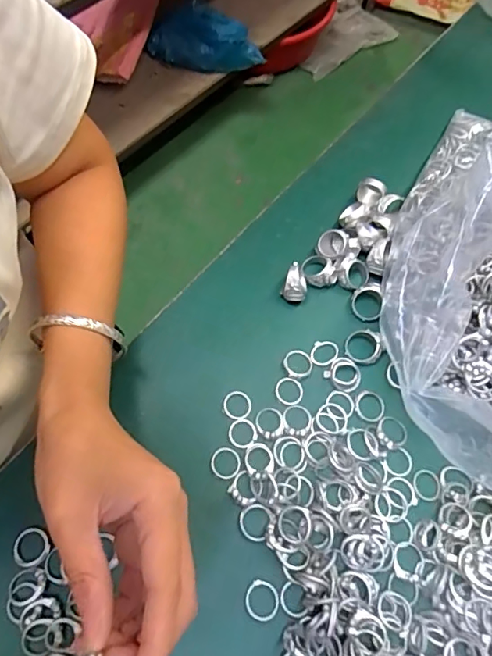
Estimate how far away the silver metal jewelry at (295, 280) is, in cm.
39.0
